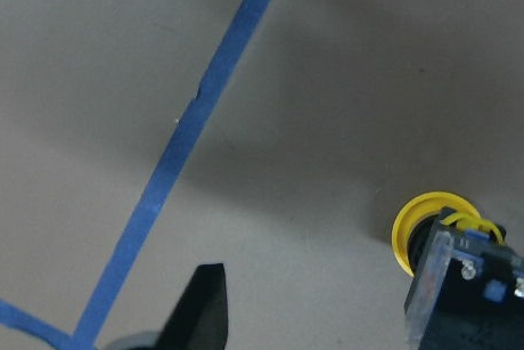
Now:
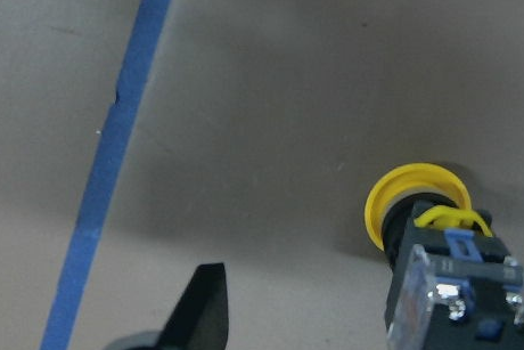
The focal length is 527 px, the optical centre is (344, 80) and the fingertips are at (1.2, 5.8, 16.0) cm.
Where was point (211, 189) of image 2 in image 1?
[264, 187]
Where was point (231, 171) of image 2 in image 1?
[284, 175]
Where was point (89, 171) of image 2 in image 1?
[162, 153]
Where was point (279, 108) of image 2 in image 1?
[335, 129]
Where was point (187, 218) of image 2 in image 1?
[239, 208]
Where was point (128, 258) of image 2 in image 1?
[182, 231]
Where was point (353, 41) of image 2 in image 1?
[410, 83]
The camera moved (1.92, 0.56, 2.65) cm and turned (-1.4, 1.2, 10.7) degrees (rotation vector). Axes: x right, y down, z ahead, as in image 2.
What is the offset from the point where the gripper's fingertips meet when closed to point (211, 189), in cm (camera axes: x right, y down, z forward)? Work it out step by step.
Same point in image 1: (264, 187)
Lens distortion: small
Corrected for the turn = (264, 187) rotated by (1.4, -1.2, -10.7) degrees = (273, 188)
Disparity in x = 273 - 211 = 62 px
Pixels from centre = 273 - 344 = -71 px
Depth = (focal length * move right - pixels from centre * move ahead) / disparity = (527 * 1.92 - (-71) * 2.65) / 62 = (1011.84 - (-188.15)) / 62 = 1199.99 / 62 = 19.4 cm
Right of the camera = (x - centre x) * depth / focal length = (211 - 344) * 19.4 / 527 = -4.9 cm
Down from the camera = (y - centre y) * depth / focal length = (189 - 80) * 19.4 / 527 = 4.0 cm
Offset = (right, down, depth) - fingertips = (-4.9, 4.0, 19.4) - (1.2, 5.8, 16.0) = (-6.1, -1.8, 3.4) cm
Between the fingers? no
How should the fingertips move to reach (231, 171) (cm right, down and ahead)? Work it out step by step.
Same point in image 1: (284, 175)
Lens distortion: small
Corrected for the turn = (284, 175) rotated by (1.4, -1.2, -10.7) degrees = (291, 173)
Disparity in x = 291 - 231 = 60 px
Pixels from centre = 291 - 344 = -53 px
Depth = (focal length * move right - pixels from centre * move ahead) / disparity = (527 * 1.92 - (-53) * 2.65) / 60 = (1011.84 - (-140.45)) / 60 = 1152.29 / 60 = 19.2 cm
Right of the camera = (x - centre x) * depth / focal length = (231 - 344) * 19.2 / 527 = -4.1 cm
Down from the camera = (y - centre y) * depth / focal length = (171 - 80) * 19.2 / 527 = 3.3 cm
Offset = (right, down, depth) - fingertips = (-4.1, 3.3, 19.2) - (1.2, 5.8, 16.0) = (-5.3, -2.5, 3.2) cm
Between the fingers? no
